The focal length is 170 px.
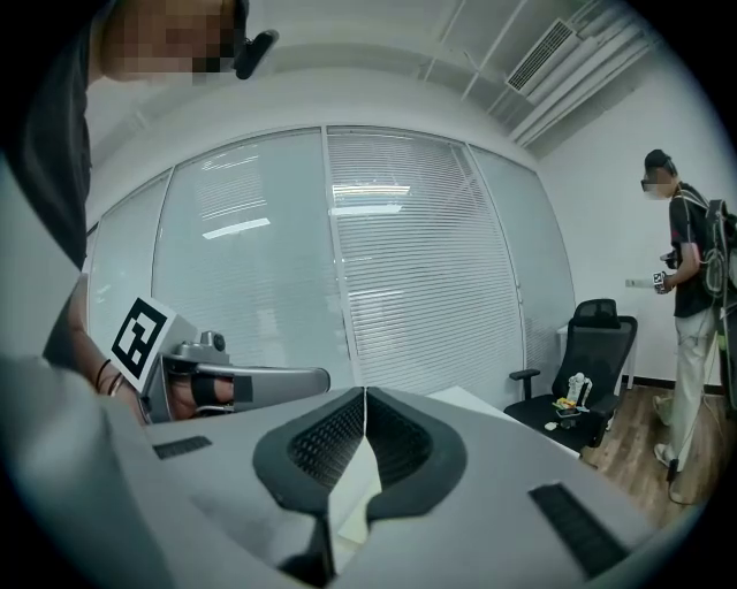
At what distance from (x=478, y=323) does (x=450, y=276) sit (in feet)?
1.036

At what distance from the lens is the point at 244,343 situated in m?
0.656

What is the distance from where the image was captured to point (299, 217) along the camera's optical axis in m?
0.753

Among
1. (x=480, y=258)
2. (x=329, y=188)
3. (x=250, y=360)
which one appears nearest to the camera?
(x=250, y=360)

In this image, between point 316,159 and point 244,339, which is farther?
point 316,159

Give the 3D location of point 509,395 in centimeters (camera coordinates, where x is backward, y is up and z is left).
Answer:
(-88.1, -66.1, -93.4)

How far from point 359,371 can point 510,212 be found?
1.506 meters

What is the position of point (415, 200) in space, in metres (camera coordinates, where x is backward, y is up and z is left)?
(-0.882, 0.535, -0.253)

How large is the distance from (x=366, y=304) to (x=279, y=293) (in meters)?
0.389

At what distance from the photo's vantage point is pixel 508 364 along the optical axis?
2.938 feet

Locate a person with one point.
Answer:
(690, 288)

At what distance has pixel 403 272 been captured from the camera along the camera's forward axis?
82.4cm

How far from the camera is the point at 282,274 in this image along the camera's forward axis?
0.716 metres

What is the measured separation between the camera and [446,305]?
85.0 cm

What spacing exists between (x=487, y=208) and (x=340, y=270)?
1086 mm

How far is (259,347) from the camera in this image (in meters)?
0.668

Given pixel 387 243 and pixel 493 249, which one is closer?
pixel 387 243

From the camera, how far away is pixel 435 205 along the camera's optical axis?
90.5cm
